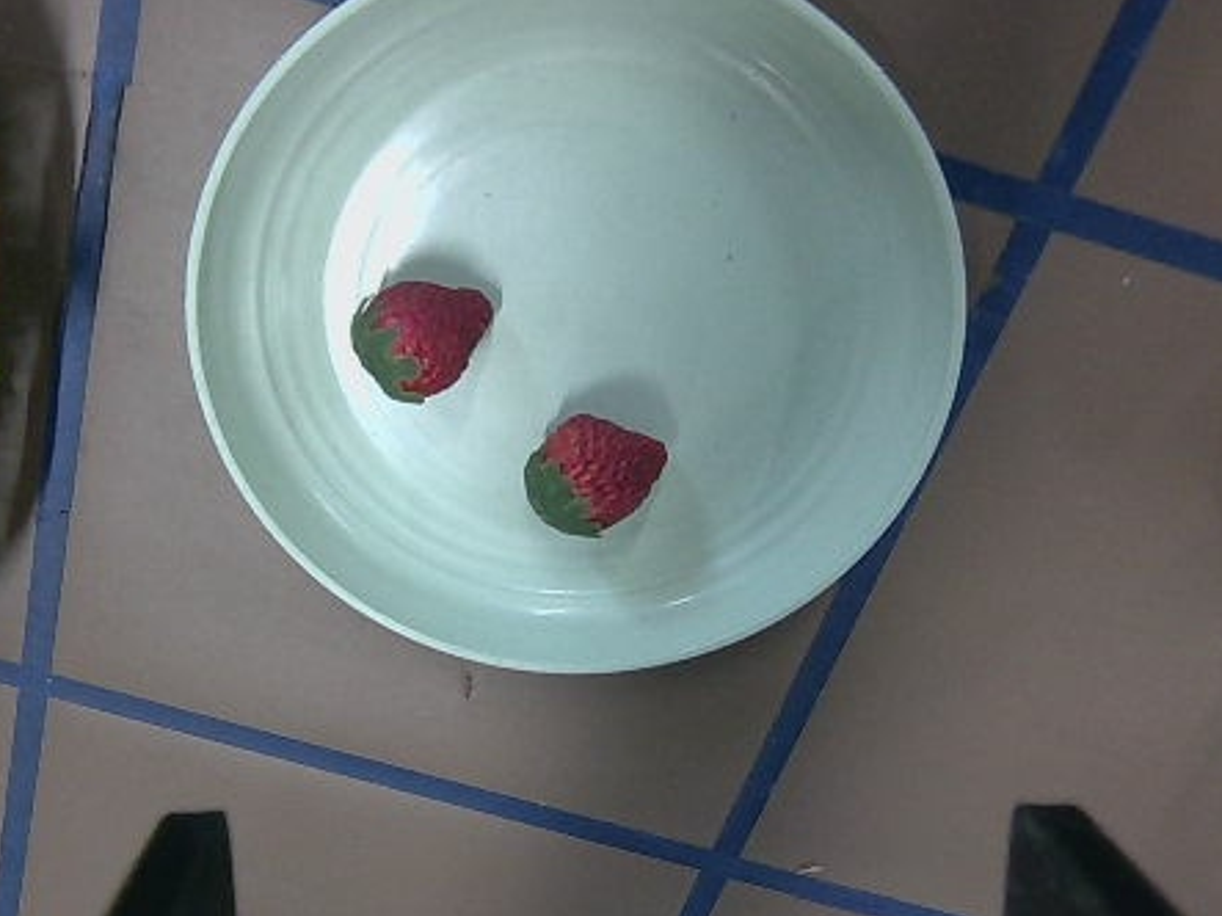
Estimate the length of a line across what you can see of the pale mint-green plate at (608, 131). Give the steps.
Real span ≈ 19.4 cm
Opposite edges: (188, 302), (964, 302)
Span in the image = 964 - 188 = 776 px
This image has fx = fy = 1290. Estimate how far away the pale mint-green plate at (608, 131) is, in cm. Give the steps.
Depth = focal length · real span / span in the image = 1290 · 19.4 / 776 = 32.2 cm
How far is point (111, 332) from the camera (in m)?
0.363
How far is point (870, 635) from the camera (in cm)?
39.3
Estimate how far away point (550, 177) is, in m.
0.328
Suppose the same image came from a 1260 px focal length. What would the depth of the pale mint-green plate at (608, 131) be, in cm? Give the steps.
Depth = focal length · real span / span in the image = 1260 · 19.4 / 776 = 31.5 cm
